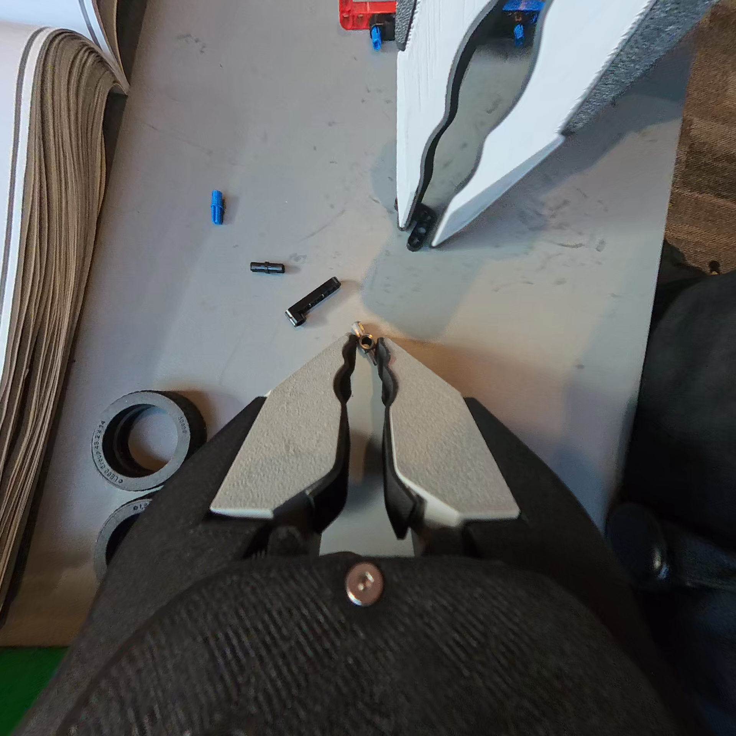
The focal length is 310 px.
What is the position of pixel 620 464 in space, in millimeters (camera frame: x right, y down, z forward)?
(123, 47, 151)

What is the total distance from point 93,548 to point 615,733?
0.19 m

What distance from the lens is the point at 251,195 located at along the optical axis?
162 mm

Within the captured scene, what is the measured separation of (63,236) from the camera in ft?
0.46

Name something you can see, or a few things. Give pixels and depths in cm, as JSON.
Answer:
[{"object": "black beam", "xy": [313, 301], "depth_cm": 15.1}, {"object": "blue pin", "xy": [217, 207], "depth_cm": 15.6}, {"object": "grey table", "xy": [278, 119], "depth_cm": 16.8}, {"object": "partly built red model", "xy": [364, 13], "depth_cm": 16.9}, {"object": "small grey connector", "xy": [365, 341], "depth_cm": 15.4}, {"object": "thick open instruction book", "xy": [48, 199], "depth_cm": 13.3}]

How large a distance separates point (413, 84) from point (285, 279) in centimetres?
9.5

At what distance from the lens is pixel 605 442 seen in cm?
15.2

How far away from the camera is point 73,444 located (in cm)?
14.4

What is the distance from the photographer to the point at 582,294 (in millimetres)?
161

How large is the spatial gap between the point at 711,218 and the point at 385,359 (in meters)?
1.36

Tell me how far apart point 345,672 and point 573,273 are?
0.616ft

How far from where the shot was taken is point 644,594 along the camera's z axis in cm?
12.4

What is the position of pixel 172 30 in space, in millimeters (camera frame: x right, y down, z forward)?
(-109, -189, 172)

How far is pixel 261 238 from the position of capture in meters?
0.16

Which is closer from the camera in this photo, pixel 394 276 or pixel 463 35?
pixel 463 35

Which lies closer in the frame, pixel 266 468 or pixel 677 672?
pixel 266 468

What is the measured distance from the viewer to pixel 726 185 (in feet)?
3.05

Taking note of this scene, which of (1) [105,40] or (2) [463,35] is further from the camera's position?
(1) [105,40]
